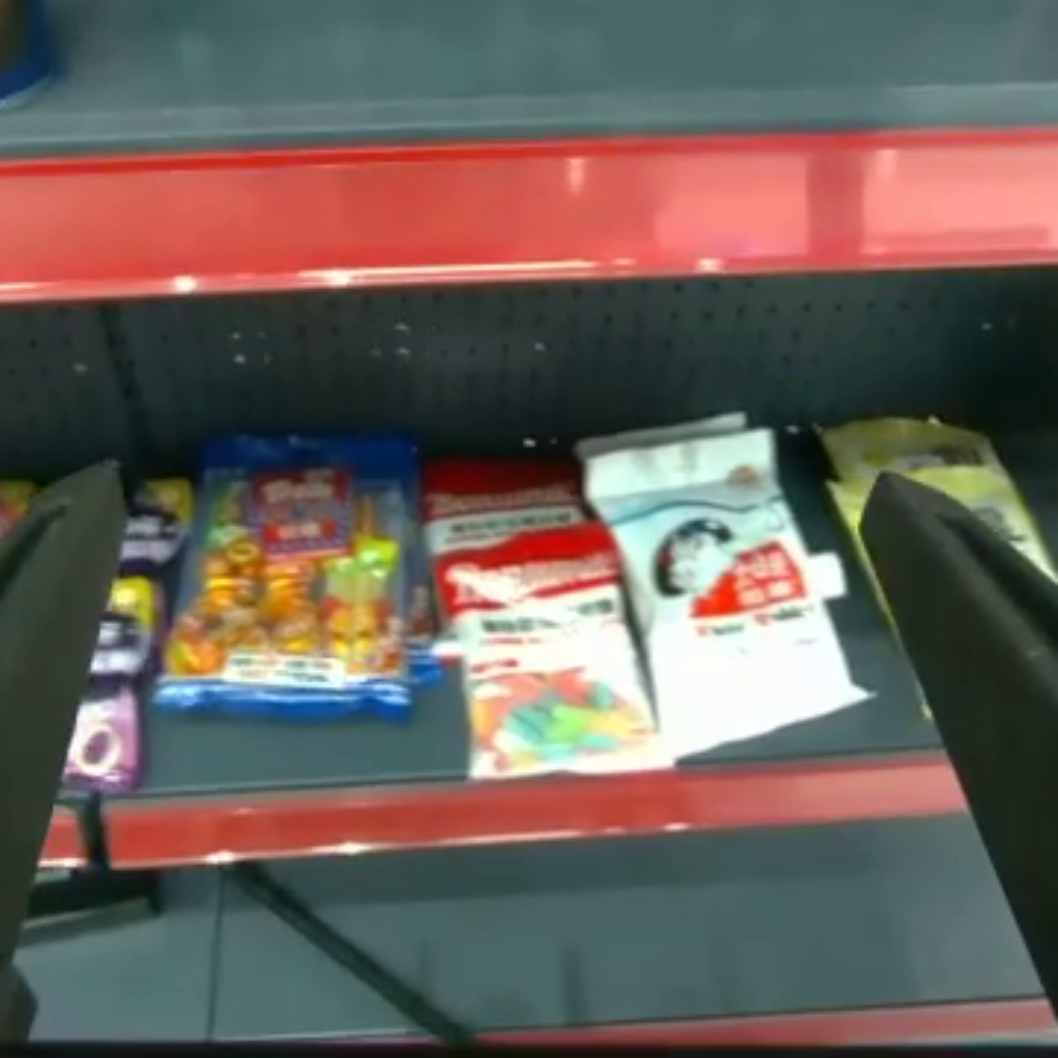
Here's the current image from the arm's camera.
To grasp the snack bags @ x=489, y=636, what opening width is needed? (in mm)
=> Just about 109 mm.
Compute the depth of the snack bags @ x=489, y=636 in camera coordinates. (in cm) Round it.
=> I'd estimate 62 cm.
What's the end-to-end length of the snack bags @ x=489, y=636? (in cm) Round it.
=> close to 16 cm
